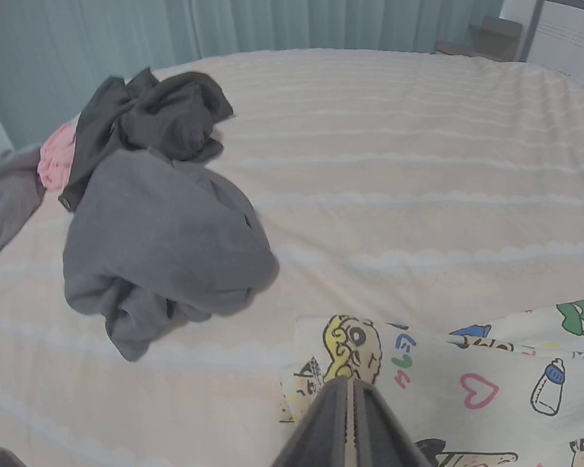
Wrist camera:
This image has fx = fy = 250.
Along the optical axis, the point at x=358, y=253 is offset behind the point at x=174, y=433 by 6.9 centimeters.
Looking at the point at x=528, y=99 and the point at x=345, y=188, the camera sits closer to the point at x=345, y=188.
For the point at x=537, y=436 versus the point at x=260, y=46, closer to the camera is the point at x=537, y=436.
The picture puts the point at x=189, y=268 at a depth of 15.0 centimeters.
